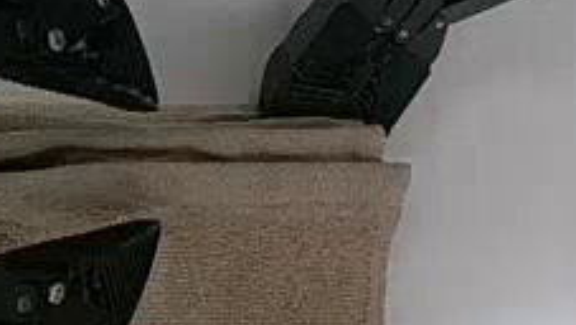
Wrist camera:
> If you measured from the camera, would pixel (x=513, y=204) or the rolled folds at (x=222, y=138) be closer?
rolled folds at (x=222, y=138)
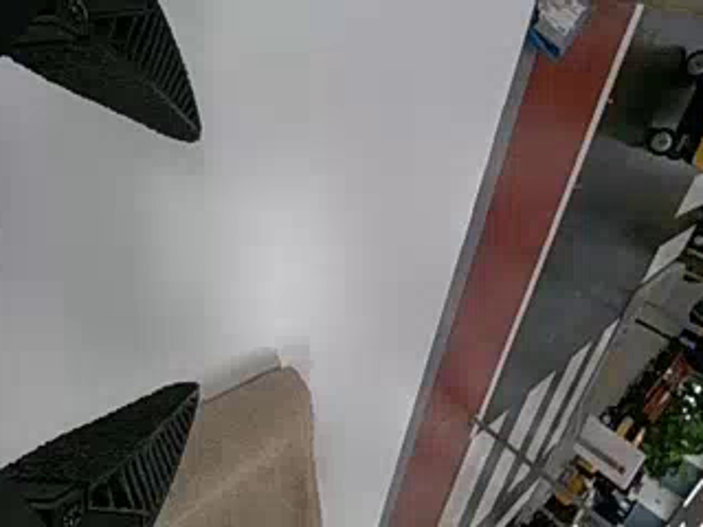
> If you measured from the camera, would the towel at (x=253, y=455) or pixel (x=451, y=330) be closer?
towel at (x=253, y=455)
